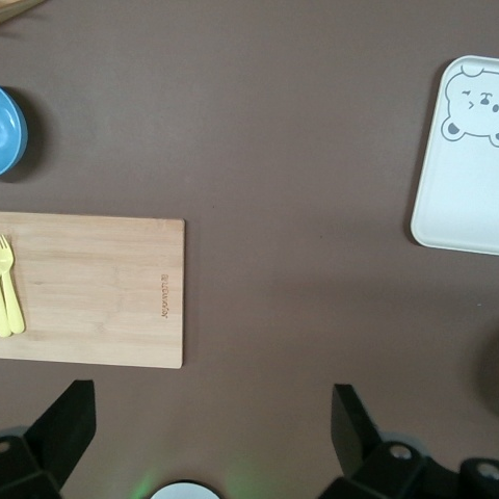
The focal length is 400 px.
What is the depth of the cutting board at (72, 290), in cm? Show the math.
Actual size ≈ 23.7 cm
Opposite edges: (69, 362), (76, 215)
Apparent size = sqrt((76 - 69)^2 + (362 - 215)^2) = 147 px
Depth = focal length * actual size / apparent size = 400 * 23.7 / 147 = 64.5 cm
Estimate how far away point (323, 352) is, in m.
0.65
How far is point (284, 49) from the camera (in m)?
0.55
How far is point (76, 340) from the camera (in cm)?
63.5
